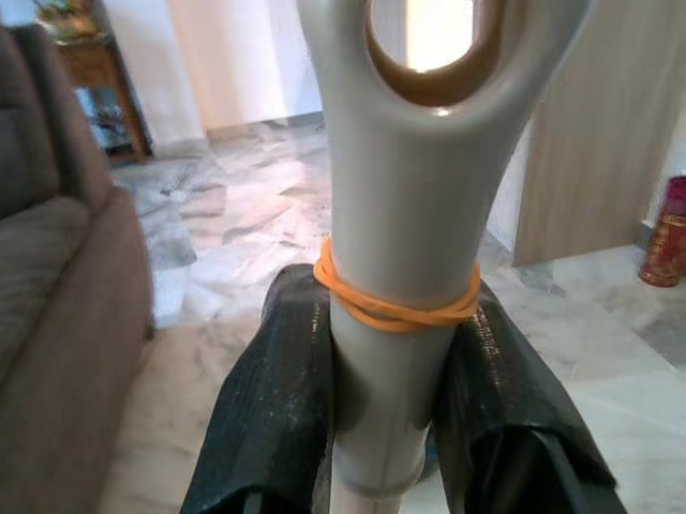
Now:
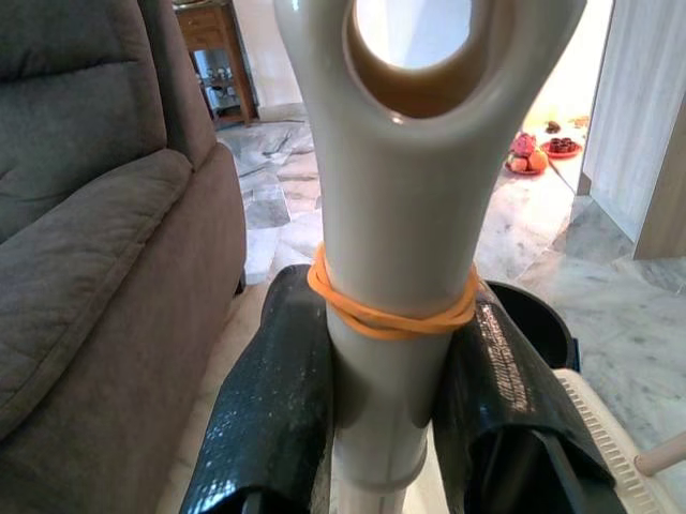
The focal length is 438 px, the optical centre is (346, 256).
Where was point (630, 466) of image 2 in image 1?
hidden
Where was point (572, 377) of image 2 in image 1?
hidden
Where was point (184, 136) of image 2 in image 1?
[80, 182]
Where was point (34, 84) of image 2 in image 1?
out of view
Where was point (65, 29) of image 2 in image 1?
out of view
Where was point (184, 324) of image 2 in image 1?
[95, 378]
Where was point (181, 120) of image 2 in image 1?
[75, 166]
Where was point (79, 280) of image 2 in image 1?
out of view
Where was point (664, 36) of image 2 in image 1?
hidden
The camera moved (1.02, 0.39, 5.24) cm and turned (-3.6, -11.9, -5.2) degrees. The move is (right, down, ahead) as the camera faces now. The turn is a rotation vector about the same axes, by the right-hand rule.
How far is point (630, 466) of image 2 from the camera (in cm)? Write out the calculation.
Same point in image 1: hidden, so can't triangulate
Depth by eye ≈ 46.0 cm
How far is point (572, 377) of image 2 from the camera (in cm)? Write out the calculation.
Same point in image 1: hidden, so can't triangulate
Depth by eye ≈ 53.2 cm
